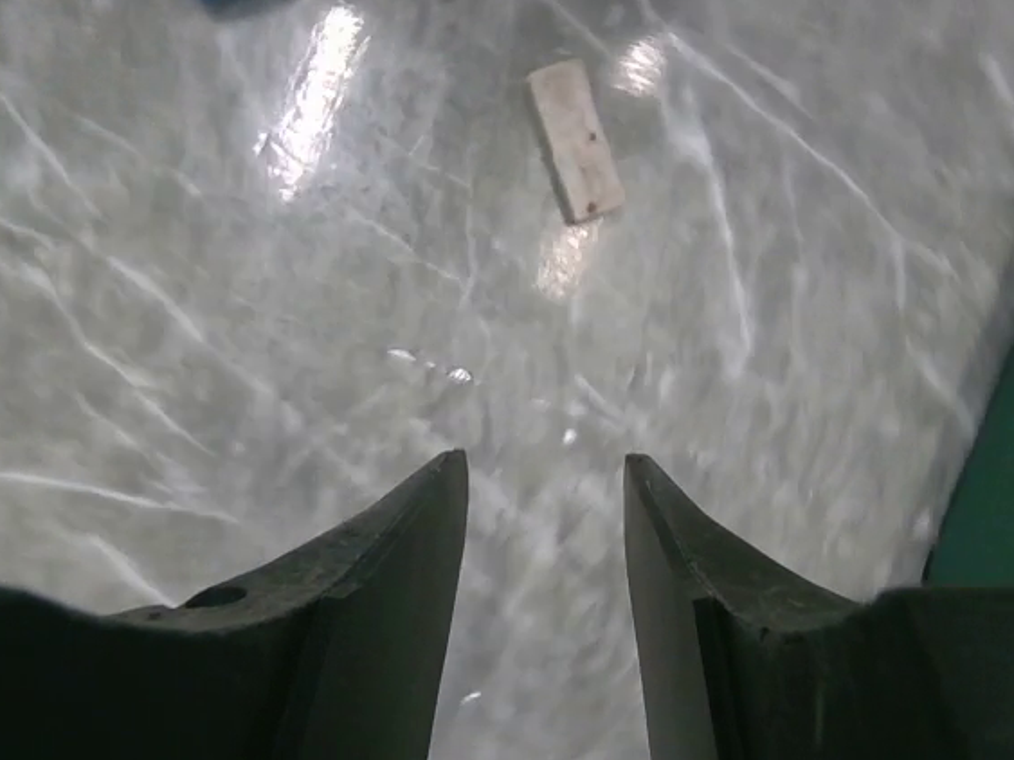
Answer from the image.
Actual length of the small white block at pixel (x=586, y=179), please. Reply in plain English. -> I'd guess 5.4 cm.
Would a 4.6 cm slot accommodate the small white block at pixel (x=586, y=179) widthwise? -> Yes
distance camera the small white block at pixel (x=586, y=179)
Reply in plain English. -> The depth is 25.4 cm.
